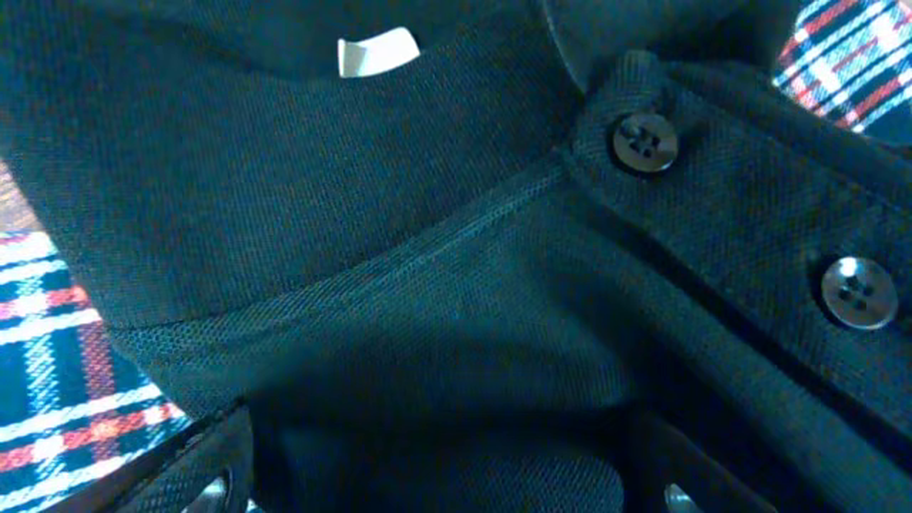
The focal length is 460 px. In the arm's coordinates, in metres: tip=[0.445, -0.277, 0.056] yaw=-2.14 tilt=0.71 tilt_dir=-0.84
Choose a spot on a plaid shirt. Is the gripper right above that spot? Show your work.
Plaid shirt: at (87, 415)
Going straight down, the gripper lands at: (447, 423)
Gap right in the image: about -0.083 m
Gap up in the image: about -0.001 m
Image right, in the arm's axes = (cos(yaw), sin(yaw)) = (cos(-2.14), sin(-2.14)) = (-0.539, -0.842)
Image up, in the arm's axes = (-sin(yaw), cos(yaw)) = (0.842, -0.539)
Move = gap right * image right + gap up * image up = -0.083 * (-0.539, -0.842) + (-0.001) * (0.842, -0.539) = (0.044, 0.070) m
Goal = tip + move = (0.445, -0.277) + (0.044, 0.070) = (0.489, -0.207) m
Length of the move = sqrt(0.044^2 + 0.070^2) = 0.083 m
Lined up (within 0.02 m)? 0.083 >= 0.02, so no
